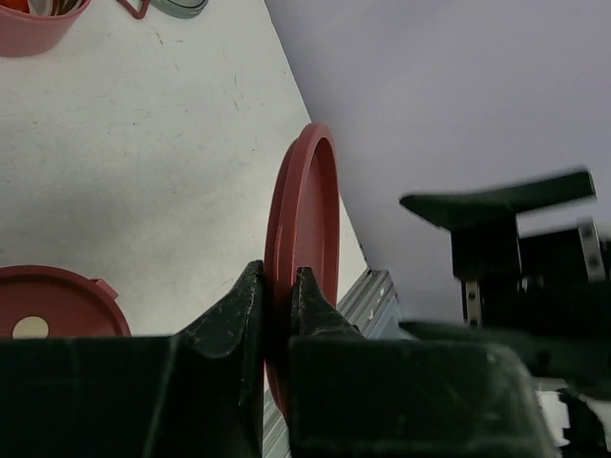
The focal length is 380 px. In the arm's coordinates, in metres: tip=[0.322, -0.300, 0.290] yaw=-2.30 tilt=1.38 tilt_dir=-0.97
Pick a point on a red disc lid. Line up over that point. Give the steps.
Red disc lid: at (45, 301)
Where the gripper would land: (61, 320)
Offset right in the picture ≈ -0.014 m
Offset up in the picture ≈ 0.011 m
Picture right, in the arm's axes = (cos(yaw), sin(yaw)) = (cos(-2.30), sin(-2.30)) = (-0.666, -0.746)
Picture up, in the arm's axes = (-sin(yaw), cos(yaw)) = (0.746, -0.666)
Move = offset right × picture right + offset up × picture up = -0.014 × (-0.666, -0.746) + 0.011 × (0.746, -0.666) = (0.018, 0.003) m
New position = tip + move = (0.322, -0.300) + (0.018, 0.003) = (0.340, -0.297) m
Distance to move = √(0.018² + 0.003²) = 0.018 m
Already lined up (within 0.02 m)? 0.018 < 0.02, so yes
